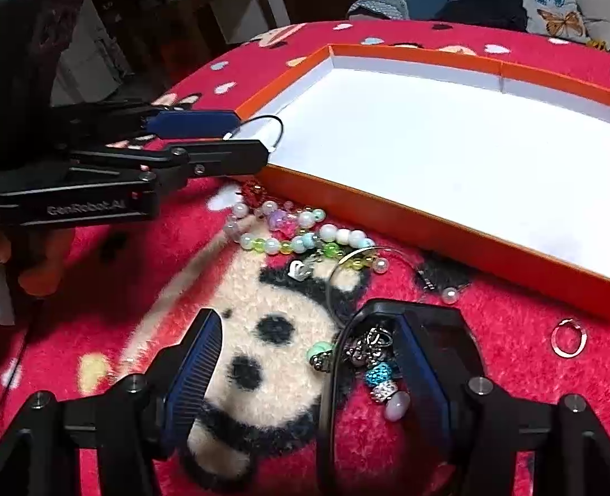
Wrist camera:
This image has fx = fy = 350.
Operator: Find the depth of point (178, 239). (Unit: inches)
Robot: 9.3 in from the camera.
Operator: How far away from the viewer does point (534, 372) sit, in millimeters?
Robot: I'd estimate 120 mm.
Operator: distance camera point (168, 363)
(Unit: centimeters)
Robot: The depth is 8.6 cm.
